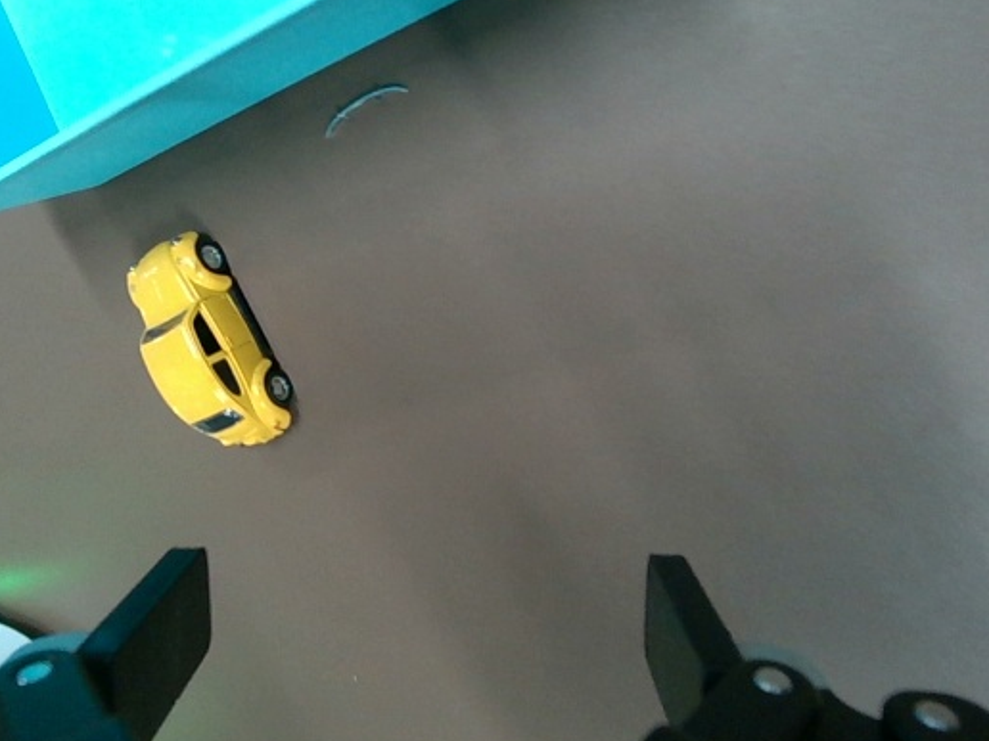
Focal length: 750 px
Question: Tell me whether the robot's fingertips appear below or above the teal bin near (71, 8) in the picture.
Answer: below

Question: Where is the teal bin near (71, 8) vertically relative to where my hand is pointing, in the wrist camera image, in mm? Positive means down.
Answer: -187

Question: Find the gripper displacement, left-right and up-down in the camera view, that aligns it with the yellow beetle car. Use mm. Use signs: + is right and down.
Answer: (-111, -29)

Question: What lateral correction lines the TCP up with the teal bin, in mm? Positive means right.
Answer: -176

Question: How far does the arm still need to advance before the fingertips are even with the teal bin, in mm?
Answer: 192

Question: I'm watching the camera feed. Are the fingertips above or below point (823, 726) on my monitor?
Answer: above

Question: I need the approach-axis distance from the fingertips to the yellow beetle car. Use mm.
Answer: 174

